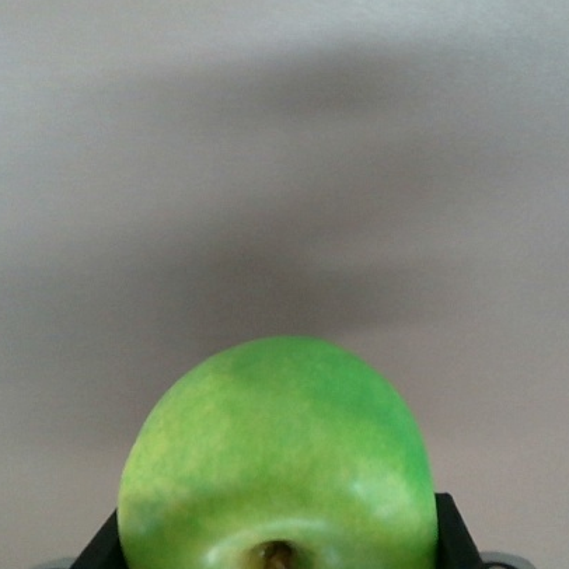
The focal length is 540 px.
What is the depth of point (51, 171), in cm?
30.6
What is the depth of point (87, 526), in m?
0.43
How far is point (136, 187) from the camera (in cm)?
30.5
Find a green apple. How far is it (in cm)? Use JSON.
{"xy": [279, 503], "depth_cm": 10.9}
